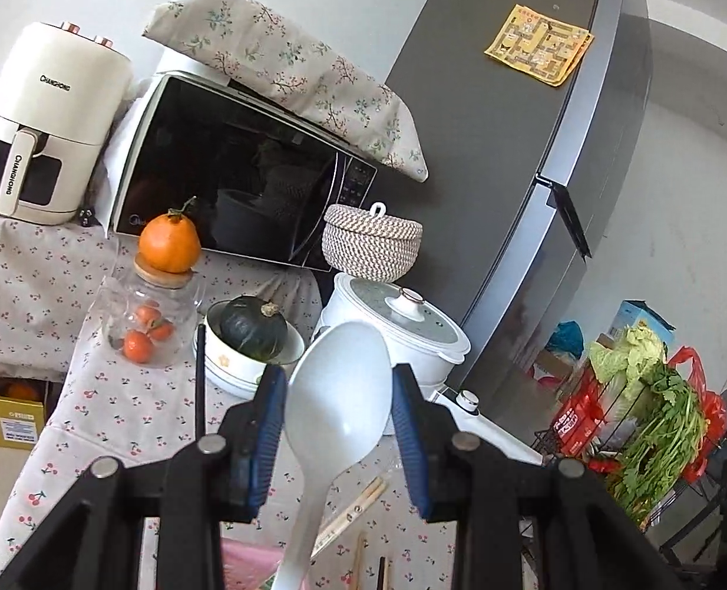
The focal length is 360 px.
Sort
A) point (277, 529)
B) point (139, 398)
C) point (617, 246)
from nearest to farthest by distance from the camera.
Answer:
point (277, 529)
point (139, 398)
point (617, 246)

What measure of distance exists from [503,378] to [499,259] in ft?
1.704

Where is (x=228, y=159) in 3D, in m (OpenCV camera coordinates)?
(-0.203, -0.205, 0.494)

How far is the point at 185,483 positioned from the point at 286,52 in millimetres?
552

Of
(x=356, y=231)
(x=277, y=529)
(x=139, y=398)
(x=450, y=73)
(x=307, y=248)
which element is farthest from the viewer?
(x=450, y=73)

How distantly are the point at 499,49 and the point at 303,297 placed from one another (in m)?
0.777

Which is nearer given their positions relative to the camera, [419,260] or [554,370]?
[419,260]

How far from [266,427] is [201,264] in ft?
1.899

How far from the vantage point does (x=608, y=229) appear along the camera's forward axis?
7.968 ft

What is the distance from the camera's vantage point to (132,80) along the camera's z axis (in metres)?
0.428

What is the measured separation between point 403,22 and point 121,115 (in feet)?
2.839

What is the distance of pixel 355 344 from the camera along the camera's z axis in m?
0.131

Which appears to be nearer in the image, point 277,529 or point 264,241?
point 277,529

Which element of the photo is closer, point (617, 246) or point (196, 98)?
point (196, 98)

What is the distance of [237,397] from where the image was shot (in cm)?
45.5

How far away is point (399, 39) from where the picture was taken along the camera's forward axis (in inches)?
35.45

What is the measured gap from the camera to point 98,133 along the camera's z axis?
40.4cm

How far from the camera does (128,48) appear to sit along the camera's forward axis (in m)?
0.492

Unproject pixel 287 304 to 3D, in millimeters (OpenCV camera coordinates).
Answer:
(-160, 21, 757)

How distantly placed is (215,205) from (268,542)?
18.71 inches

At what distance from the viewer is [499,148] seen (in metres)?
0.715

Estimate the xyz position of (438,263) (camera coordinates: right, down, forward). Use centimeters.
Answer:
(16.8, -7.0, 79.7)

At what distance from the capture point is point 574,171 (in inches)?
24.36
